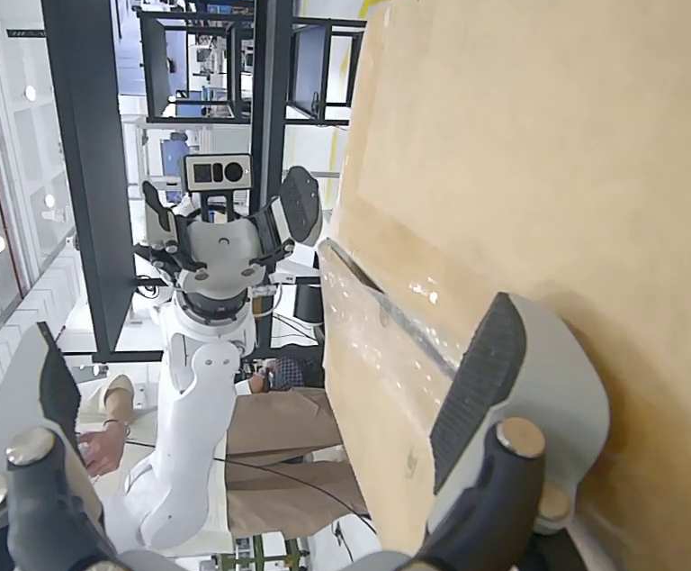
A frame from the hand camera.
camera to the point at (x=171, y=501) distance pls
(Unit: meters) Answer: Roughly 0.527 meters.
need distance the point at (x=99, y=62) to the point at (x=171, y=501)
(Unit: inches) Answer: Roughly 28.3 inches.
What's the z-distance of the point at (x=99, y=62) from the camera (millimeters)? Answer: Roughly 691 millimeters.
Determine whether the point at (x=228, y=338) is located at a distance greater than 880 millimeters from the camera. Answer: No.
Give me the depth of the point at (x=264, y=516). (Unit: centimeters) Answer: Roughly 90.6 centimeters.
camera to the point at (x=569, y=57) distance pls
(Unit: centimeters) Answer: Roughly 10.3 centimeters.
